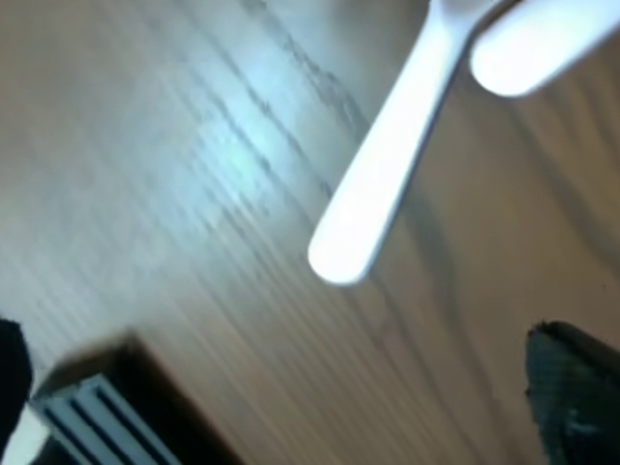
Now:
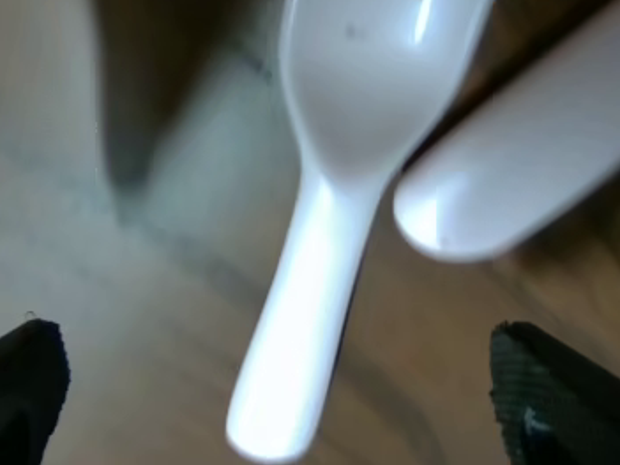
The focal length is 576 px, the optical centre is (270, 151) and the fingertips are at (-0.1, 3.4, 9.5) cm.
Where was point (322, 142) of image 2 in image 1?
out of view
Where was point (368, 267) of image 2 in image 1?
[445, 103]
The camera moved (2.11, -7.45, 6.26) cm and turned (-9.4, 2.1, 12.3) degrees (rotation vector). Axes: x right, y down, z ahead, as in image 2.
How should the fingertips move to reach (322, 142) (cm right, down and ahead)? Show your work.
Match in image 1: out of view, so can't triangulate
Depth ~ 9.1 cm
Right of the camera = (x - centre x) * depth / focal length = (322 - 270) * 9.1 / 576 = 0.8 cm
Down from the camera = (y - centre y) * depth / focal length = (142 - 151) * 9.1 / 576 = -0.1 cm
Offset = (right, down, depth) - fingertips = (0.8, -0.1, 9.1) - (-0.1, 3.4, 9.5) = (0.9, -3.5, -0.4) cm
If I closed now, would that point be between the fingertips? no
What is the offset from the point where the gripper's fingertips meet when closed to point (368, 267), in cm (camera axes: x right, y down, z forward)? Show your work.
Match in image 1: (445, 103)
Lens distortion: small
Corrected for the turn = (445, 103) rotated by (9.4, -2.1, -12.3) degrees = (403, -28)
Parallax in y = -28 - 267 = -295 px
Pixels from centre = -28 - 151 = -179 px
Depth = (focal length * move down - pixels from centre * move ahead) / parallax = (576 * (-7.45) - (-179) * 6.26) / (-295) = (-4291.2 - (-1120.54)) / (-295) = -3170.66 / (-295) = 10.7 cm
Right of the camera = (x - centre x) * depth / focal length = (368 - 270) * 10.7 / 576 = 1.8 cm
Down from the camera = (y - centre y) * depth / focal length = (267 - 151) * 10.7 / 576 = 2.2 cm
Offset = (right, down, depth) - fingertips = (1.8, 2.2, 10.7) - (-0.1, 3.4, 9.5) = (1.9, -1.2, 1.2) cm
If I closed now, would that point be between the fingertips? no
